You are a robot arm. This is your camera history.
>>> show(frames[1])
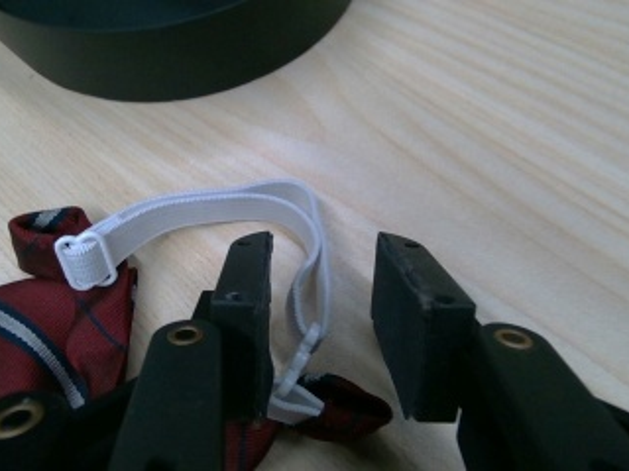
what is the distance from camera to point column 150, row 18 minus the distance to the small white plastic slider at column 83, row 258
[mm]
57
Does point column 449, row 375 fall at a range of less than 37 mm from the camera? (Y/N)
N
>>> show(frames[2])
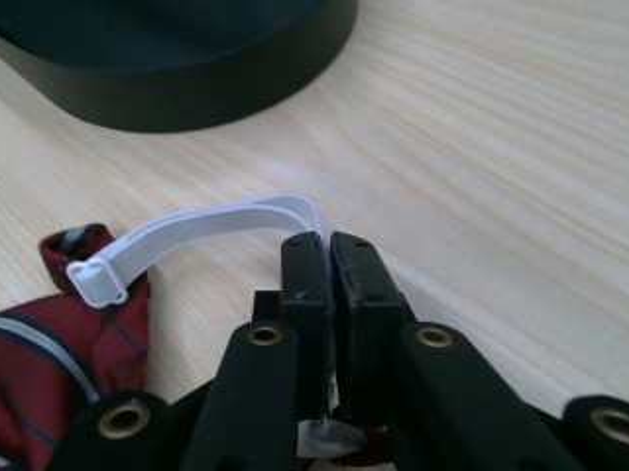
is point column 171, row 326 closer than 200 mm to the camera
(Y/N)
Y
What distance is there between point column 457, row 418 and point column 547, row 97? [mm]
147
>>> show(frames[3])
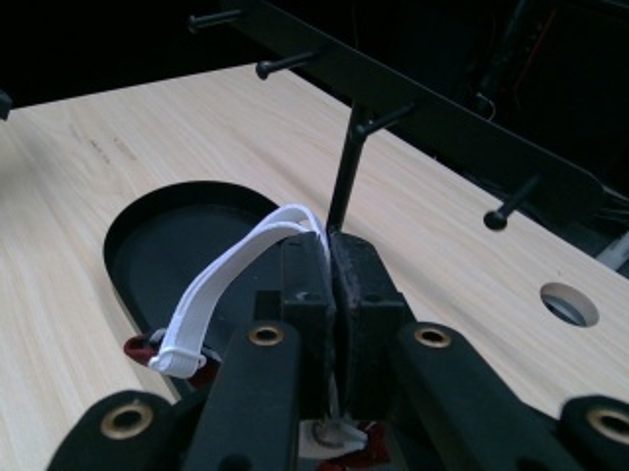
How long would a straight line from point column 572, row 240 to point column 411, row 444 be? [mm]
1696
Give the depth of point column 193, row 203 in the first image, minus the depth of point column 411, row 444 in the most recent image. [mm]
43
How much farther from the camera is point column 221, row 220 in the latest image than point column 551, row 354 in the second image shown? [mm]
274
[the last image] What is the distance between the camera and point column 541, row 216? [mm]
1592
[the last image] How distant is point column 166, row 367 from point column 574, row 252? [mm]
445
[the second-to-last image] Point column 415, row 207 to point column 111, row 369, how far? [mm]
102
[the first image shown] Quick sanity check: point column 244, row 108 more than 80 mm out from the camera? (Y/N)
Y
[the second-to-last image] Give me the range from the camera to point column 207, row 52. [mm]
170
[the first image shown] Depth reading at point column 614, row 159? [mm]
134
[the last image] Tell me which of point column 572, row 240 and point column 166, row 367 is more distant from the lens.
point column 572, row 240
